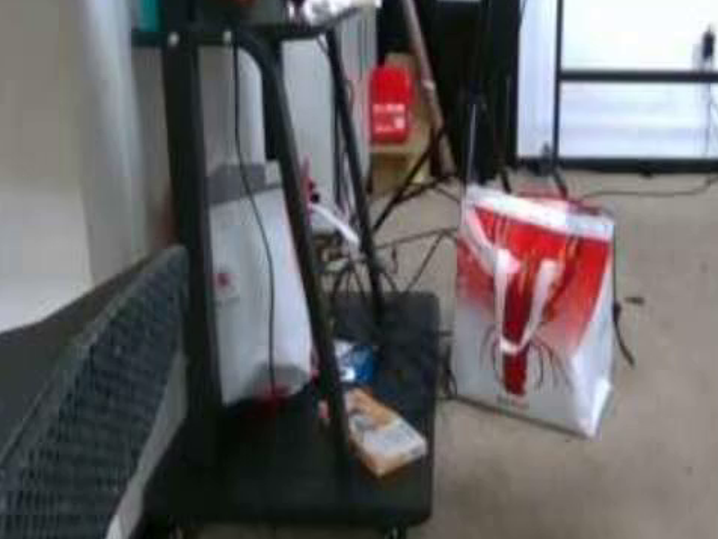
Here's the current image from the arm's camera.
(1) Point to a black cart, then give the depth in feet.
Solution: x=285, y=357, 3.9 ft
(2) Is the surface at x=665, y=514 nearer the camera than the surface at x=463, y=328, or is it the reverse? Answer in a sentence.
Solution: The surface at x=665, y=514 is the nearer one.
